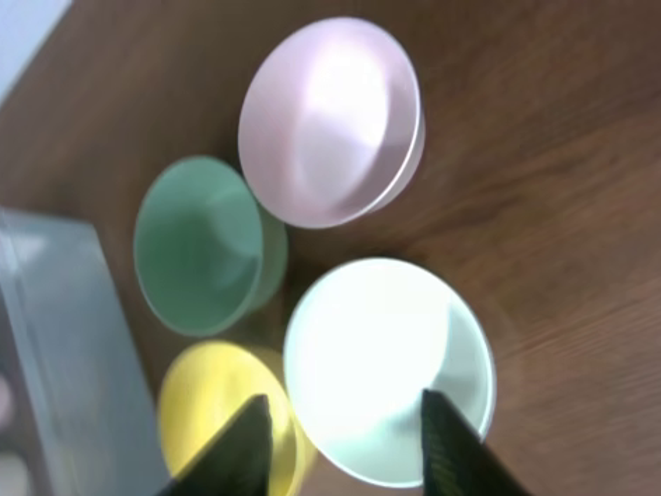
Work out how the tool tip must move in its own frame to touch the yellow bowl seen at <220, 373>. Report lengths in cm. In the end effector's own frame, reaching the yellow bowl seen at <220, 373> takes a move of 7.9 cm left, 13.1 cm down and 17.2 cm forward.
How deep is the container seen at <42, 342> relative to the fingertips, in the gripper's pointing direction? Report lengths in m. Looks like 0.200 m.
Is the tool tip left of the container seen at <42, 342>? no
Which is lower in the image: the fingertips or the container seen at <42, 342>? In the image, the fingertips appear lower than the container seen at <42, 342>.
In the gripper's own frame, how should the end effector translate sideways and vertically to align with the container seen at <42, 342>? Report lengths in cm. The sideways and vertical offset from the gripper's axis to the container seen at <42, 342> is 21.7 cm left and 12.8 cm down.
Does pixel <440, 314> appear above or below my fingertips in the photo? In the photo, pixel <440, 314> is above the fingertips.
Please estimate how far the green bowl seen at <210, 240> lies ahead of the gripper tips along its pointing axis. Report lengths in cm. Around 25.8 cm forward.
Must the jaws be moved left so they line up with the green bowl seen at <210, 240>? yes
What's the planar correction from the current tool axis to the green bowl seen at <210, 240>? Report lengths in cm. To center the green bowl seen at <210, 240> on the tool axis, the gripper moves 10.1 cm left and 7.1 cm down.
